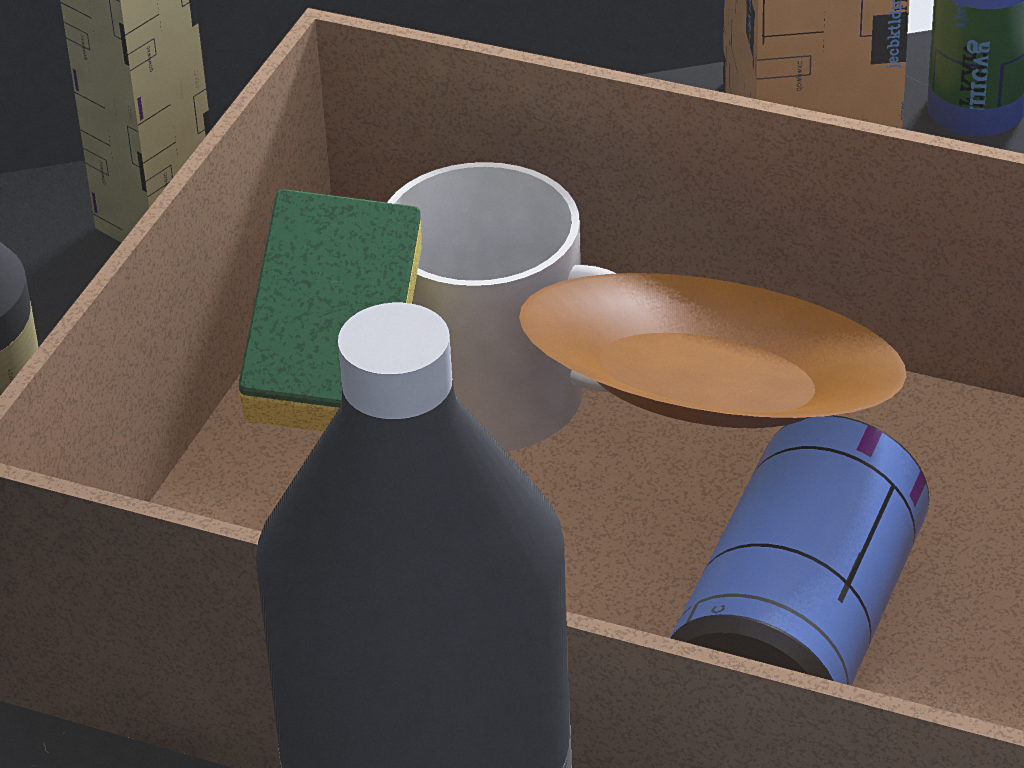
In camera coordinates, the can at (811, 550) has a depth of 1119 millimetres.
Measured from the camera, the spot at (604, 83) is 1257 millimetres away.
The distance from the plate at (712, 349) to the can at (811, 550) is 110 millimetres.
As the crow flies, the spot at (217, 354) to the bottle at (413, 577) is 442 millimetres.
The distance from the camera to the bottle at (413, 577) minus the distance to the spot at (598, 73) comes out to -407 millimetres.
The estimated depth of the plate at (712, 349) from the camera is 1195 millimetres.
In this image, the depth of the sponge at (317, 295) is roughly 1173 millimetres.
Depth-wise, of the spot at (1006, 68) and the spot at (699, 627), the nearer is the spot at (699, 627).
